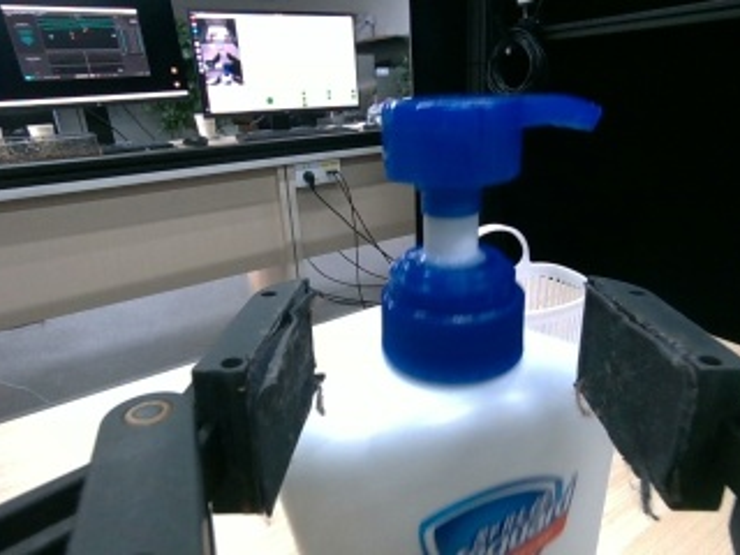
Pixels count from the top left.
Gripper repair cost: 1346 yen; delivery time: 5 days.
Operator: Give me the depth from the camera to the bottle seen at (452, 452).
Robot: 0.11 metres
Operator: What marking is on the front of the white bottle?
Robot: A blue and red logo
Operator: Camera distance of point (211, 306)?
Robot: 2.30 metres
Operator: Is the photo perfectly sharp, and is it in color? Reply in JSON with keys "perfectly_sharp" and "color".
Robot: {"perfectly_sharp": false, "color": true}
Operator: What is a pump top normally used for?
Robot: It is normally used to dispense liquid, such as soap, by pressing down.
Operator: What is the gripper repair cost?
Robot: The gripper repair cost is 1346 yen.
